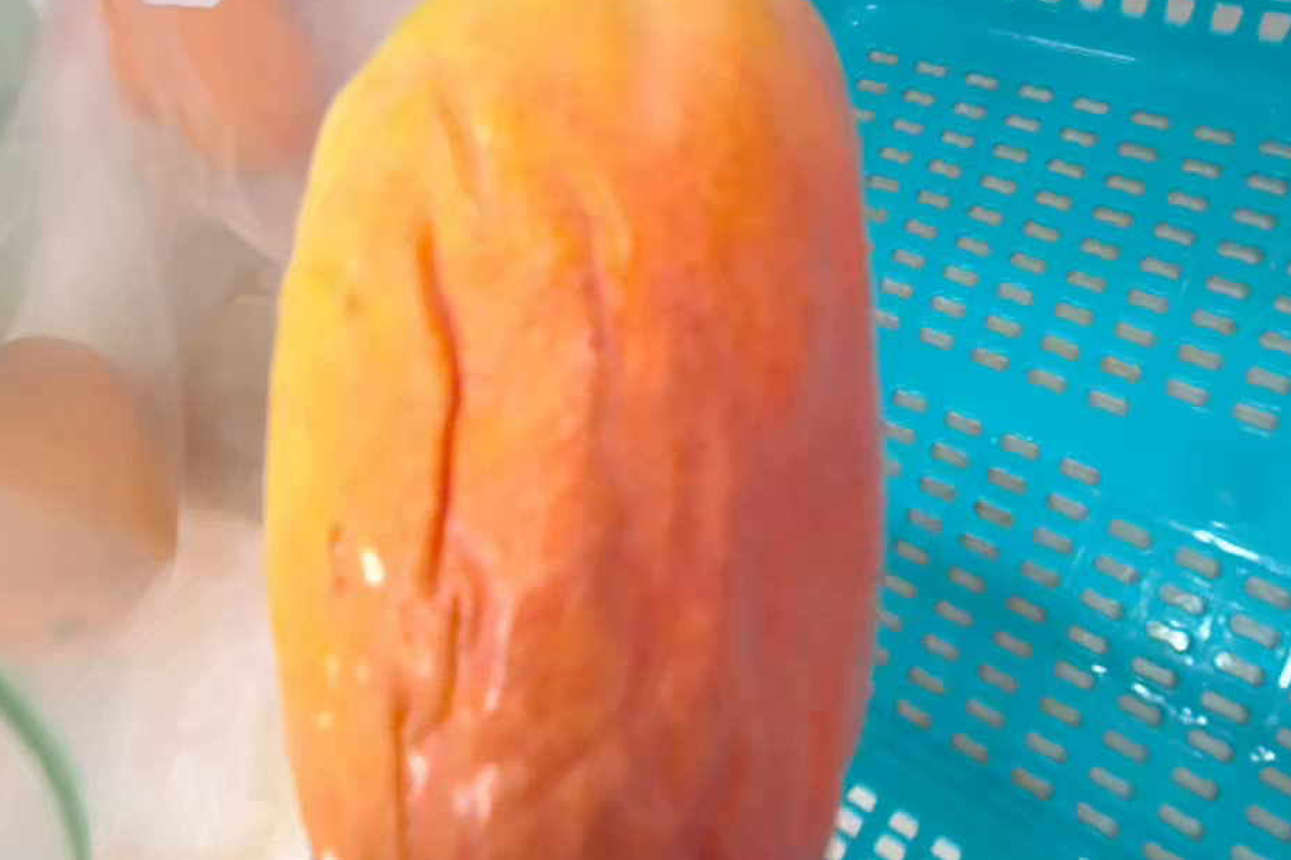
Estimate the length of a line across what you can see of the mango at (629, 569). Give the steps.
Actual size ≈ 4.9 cm
Edge pixels: (266, 569), (879, 569)
Apparent size = 879 − 266 = 613 px
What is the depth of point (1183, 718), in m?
0.216
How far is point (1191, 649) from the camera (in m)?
0.218
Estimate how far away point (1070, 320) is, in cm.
24.3
